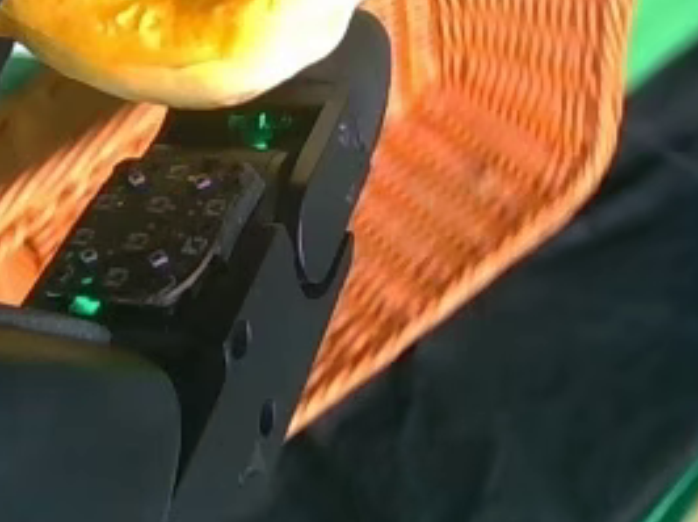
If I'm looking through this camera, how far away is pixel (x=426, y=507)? 87.7 cm
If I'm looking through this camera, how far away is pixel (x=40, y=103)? 31.5 cm
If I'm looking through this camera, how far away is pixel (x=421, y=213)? 46.8 cm
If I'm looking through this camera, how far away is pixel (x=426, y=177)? 47.9 cm
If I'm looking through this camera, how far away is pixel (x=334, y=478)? 88.8 cm
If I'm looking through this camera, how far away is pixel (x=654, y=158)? 103.9 cm
